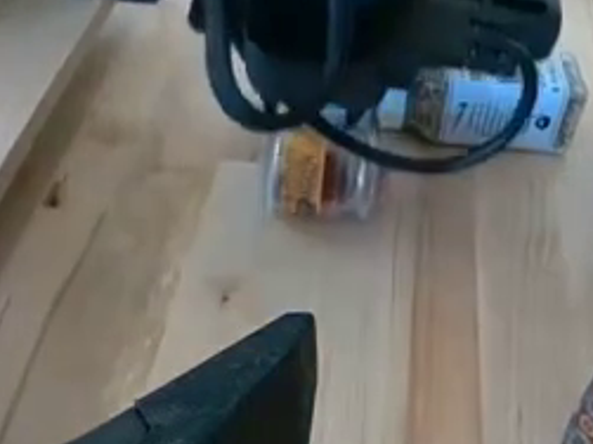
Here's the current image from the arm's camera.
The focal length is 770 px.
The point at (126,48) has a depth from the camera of 472 millimeters.
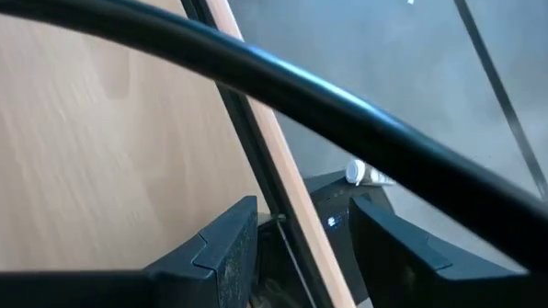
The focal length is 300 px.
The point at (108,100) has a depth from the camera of 198 millimeters.
